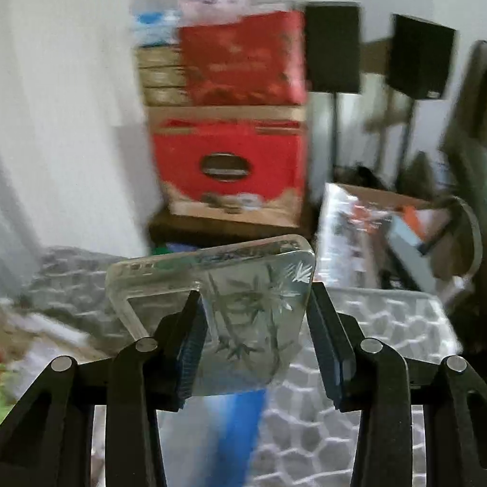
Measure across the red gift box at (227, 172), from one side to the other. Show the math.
Real size ≈ 26.9 cm
Edges: (227, 107), (227, 219)
Size in the image = 219 - 107 = 112 px
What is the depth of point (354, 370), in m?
0.07
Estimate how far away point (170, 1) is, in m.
0.66
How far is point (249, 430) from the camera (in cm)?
22.1
